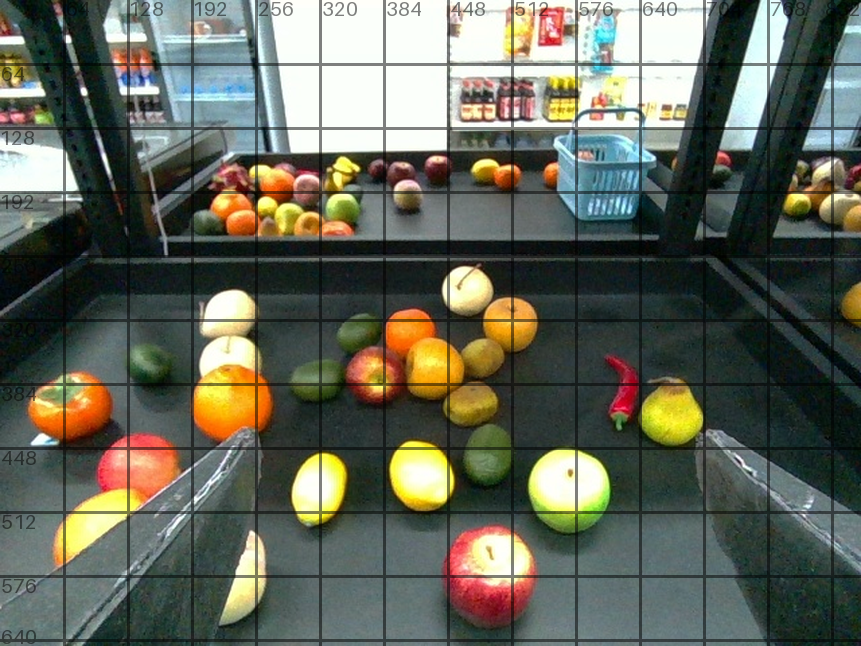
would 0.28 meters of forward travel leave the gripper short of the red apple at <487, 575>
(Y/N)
N
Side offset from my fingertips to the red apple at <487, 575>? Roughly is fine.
right by 0.04 meters
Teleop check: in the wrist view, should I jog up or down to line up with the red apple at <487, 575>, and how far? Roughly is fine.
down by 0.34 meters
